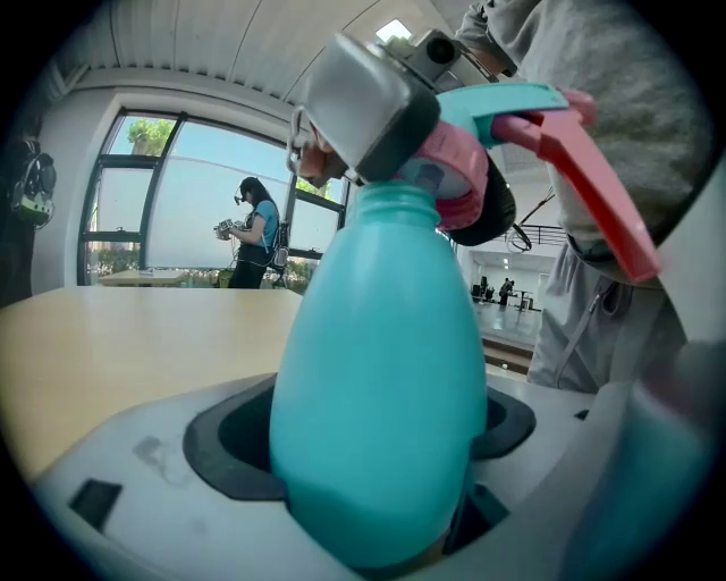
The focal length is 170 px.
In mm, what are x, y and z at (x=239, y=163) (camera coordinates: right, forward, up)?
(-1567, 1555, 1557)

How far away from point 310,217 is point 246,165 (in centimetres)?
111.7

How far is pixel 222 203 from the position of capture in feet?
5.081

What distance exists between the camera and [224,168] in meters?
1.442

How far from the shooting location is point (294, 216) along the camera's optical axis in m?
2.176

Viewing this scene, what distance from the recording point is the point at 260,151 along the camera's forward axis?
1672mm

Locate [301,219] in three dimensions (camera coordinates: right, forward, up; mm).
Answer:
(-929, 2259, 996)

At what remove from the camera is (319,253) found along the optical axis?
255.8 cm

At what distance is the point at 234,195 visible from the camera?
5.302 ft

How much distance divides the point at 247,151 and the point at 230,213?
2.836 feet

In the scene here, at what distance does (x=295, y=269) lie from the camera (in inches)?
93.96

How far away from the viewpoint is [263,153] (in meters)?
1.713

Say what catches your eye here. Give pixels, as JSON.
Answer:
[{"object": "bottle", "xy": [379, 375]}]
